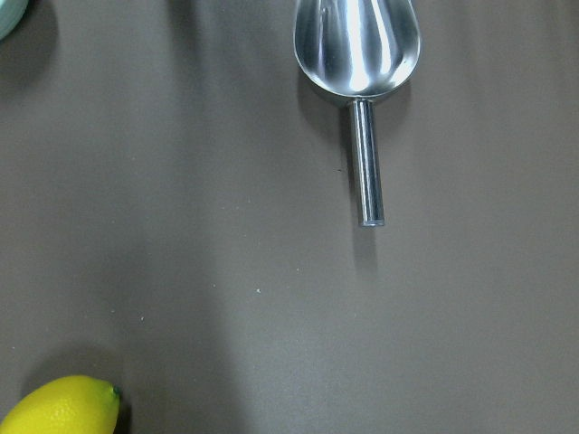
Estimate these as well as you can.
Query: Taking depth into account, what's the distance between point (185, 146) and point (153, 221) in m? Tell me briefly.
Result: ~0.068 metres
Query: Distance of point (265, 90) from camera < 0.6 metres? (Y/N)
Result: Y
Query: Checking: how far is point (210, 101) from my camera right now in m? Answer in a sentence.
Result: I'd estimate 0.347 metres.
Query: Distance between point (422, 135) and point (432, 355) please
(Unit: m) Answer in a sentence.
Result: I'd say 0.186 metres.
